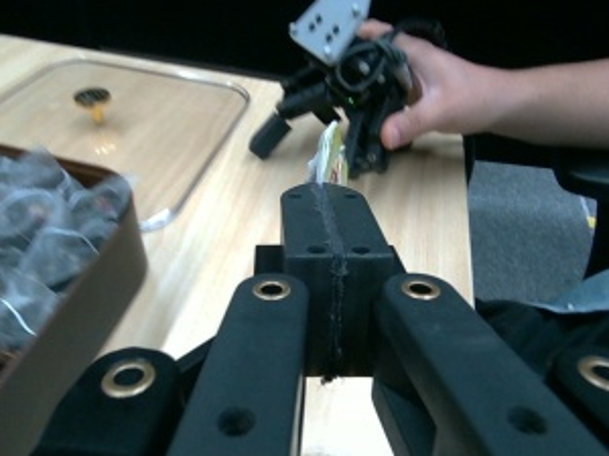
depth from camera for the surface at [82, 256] 0.230 meters.
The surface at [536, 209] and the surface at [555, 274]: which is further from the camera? The surface at [536, 209].
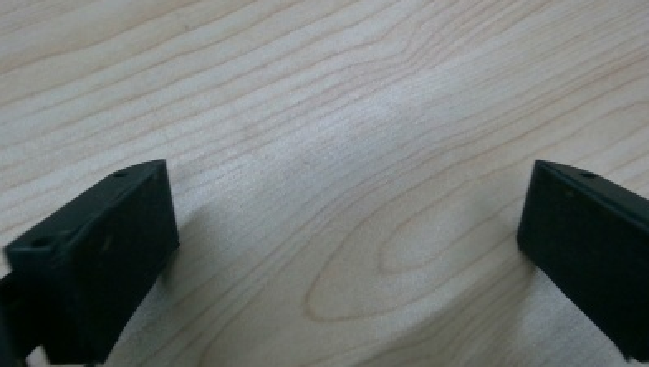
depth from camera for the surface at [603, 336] 0.089 meters.
